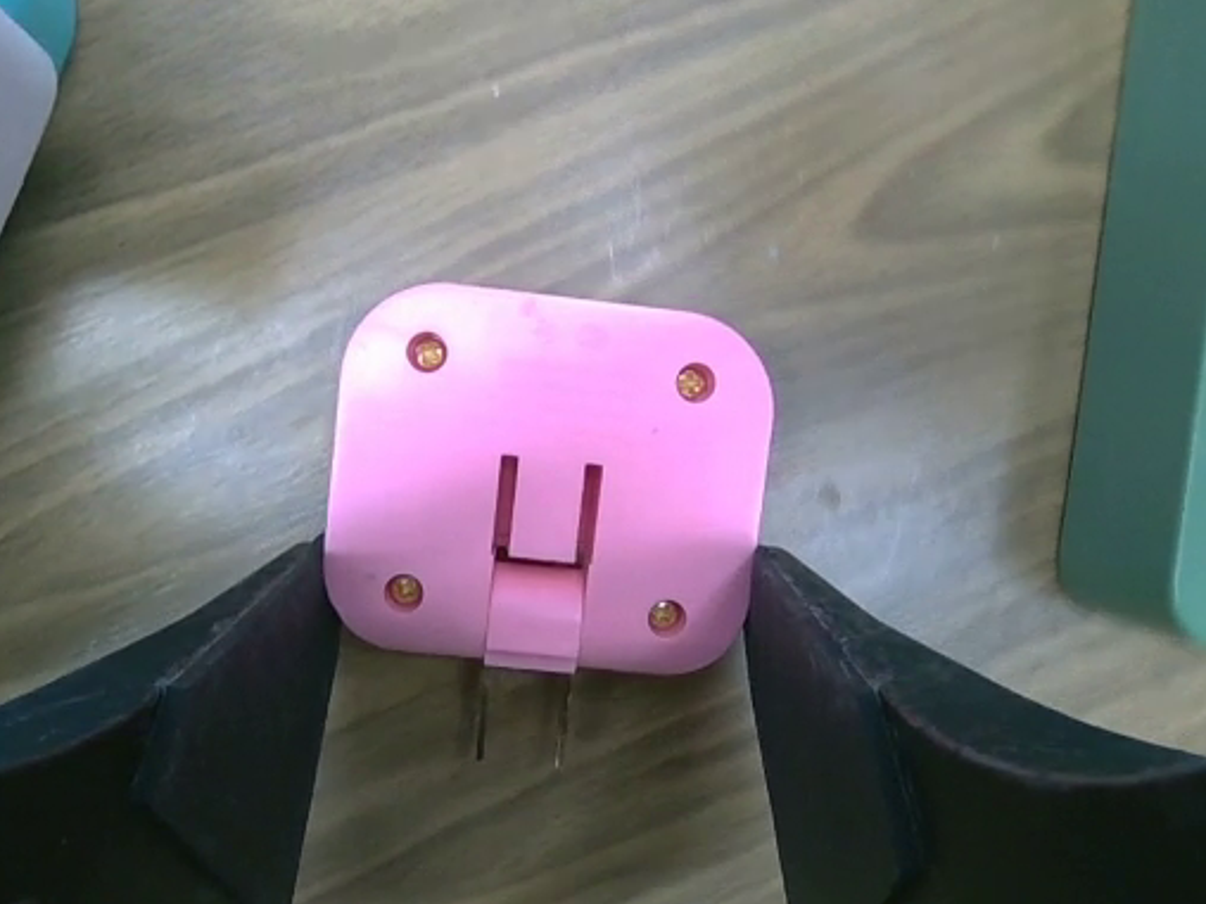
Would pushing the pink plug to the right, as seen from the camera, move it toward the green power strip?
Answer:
yes
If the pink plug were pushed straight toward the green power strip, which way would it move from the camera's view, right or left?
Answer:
right
